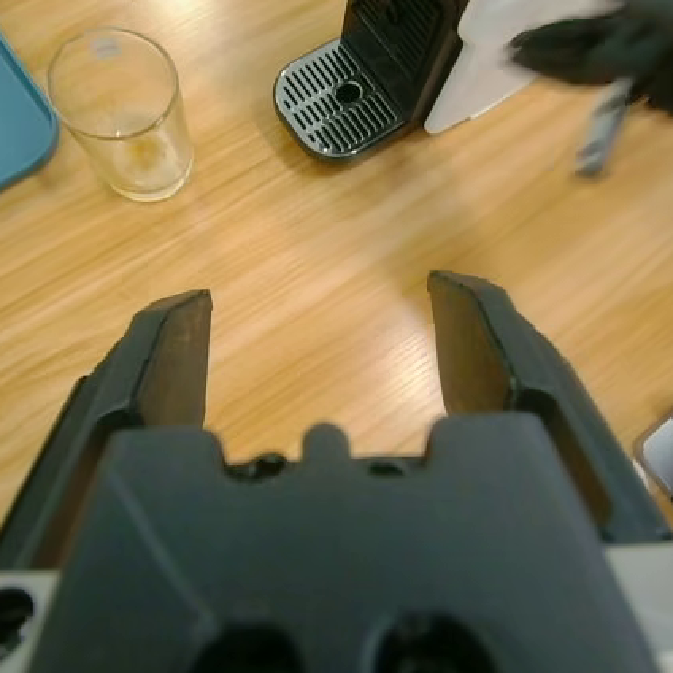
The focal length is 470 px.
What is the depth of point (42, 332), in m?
0.313
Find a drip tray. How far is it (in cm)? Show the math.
Location: (329, 100)
Opposite edges: (299, 59), (365, 148)
Span in the image = √((365 - 299)² + (148 - 59)²) = 111 px
Actual span ≈ 8.3 cm
Distance from the camera = focal length × actual span / span in the image = 470 × 8.3 / 111 = 35.1 cm
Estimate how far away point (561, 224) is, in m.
0.365
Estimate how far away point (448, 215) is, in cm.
35.7
